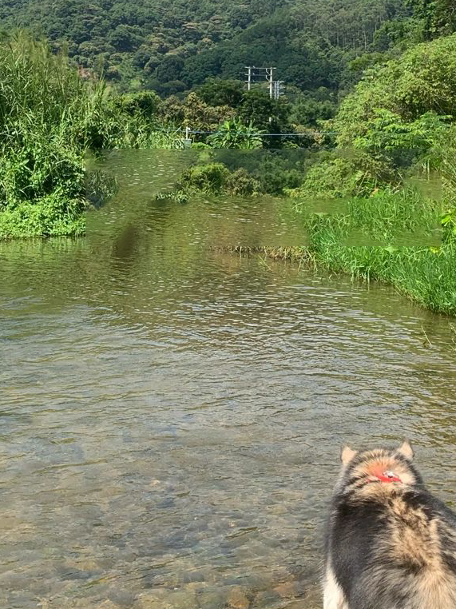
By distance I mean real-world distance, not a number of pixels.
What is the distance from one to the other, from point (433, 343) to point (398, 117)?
1906 cm

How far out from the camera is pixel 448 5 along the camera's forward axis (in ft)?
124

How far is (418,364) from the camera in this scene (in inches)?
274

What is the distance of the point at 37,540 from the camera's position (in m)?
3.85

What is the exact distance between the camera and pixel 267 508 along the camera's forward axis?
4224 mm

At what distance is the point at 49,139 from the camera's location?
18.8 metres

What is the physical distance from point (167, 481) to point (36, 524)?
2.69 feet

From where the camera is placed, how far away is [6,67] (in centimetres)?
1929

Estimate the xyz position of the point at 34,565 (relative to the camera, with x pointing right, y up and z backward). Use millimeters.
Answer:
(-851, -1132, -3614)

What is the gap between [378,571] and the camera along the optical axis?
2397mm

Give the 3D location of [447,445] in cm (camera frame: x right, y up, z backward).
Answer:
(141, -89, -511)

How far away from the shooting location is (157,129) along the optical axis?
46.3 metres

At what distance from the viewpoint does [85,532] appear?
3.95m

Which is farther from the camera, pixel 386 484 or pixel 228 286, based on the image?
pixel 228 286

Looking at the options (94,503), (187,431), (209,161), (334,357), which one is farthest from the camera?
(209,161)

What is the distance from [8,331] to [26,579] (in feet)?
15.5

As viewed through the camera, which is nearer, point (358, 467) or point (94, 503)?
point (358, 467)

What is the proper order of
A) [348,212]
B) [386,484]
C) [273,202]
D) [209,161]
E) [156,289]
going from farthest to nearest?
[209,161]
[273,202]
[348,212]
[156,289]
[386,484]

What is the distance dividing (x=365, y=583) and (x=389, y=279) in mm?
8449

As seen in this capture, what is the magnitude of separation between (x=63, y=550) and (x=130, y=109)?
1757 inches

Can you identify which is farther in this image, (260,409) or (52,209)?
(52,209)

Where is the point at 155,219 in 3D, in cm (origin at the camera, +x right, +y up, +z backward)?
(-176, 208, -1874)

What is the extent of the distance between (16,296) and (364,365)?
4.74m
